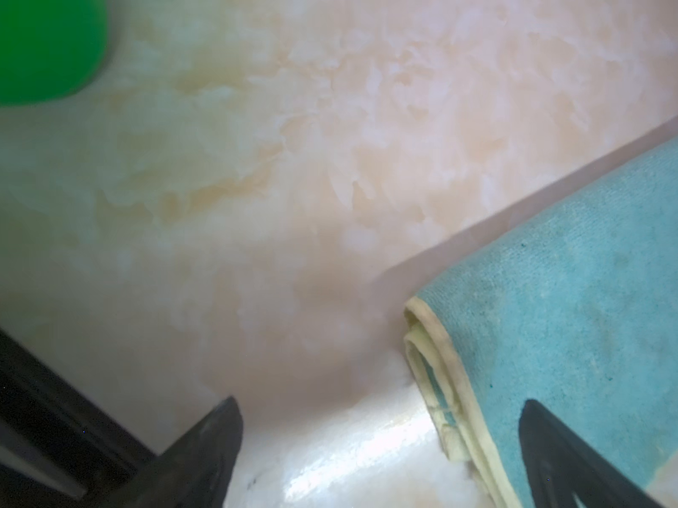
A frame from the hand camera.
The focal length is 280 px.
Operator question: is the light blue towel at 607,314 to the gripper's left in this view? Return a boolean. False
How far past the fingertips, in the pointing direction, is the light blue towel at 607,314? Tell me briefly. Roughly 6.2 cm.
